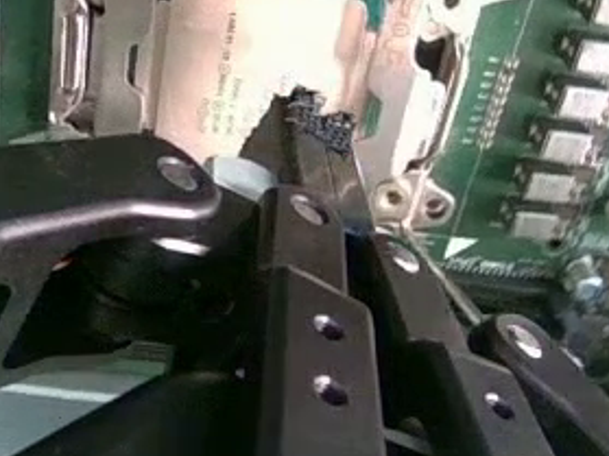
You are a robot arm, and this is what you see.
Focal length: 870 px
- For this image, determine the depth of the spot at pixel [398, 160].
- ~17.7 cm.
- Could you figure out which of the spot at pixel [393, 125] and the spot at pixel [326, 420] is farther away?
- The spot at pixel [393, 125].
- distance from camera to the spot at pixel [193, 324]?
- ~11.1 cm.
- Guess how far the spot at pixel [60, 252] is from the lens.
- ~9.6 cm.
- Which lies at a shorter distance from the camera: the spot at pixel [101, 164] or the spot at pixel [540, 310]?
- The spot at pixel [101, 164].
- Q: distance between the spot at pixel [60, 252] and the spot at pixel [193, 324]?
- ~2.3 cm.
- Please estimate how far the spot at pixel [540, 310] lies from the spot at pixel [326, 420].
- ~14.6 cm.
